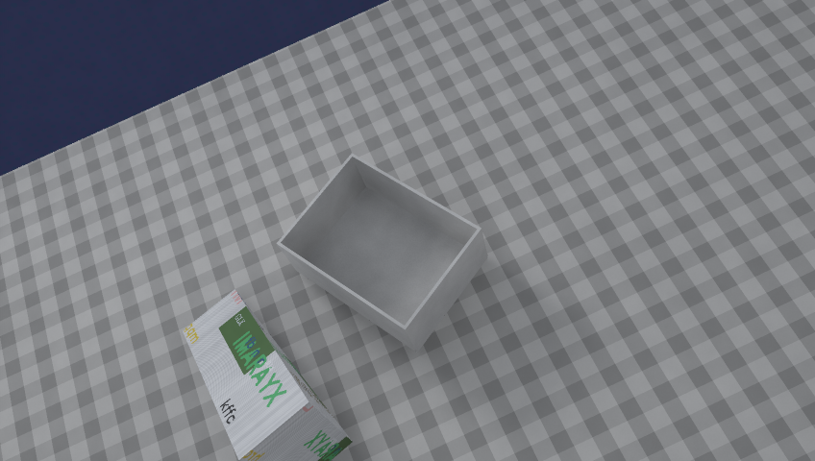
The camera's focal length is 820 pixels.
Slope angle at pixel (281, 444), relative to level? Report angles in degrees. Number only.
90
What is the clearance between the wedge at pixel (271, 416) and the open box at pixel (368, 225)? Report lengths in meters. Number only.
0.040
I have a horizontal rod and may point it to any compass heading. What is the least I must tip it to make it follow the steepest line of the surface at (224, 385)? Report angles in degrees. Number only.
35
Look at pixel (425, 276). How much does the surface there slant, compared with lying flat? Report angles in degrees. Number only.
0
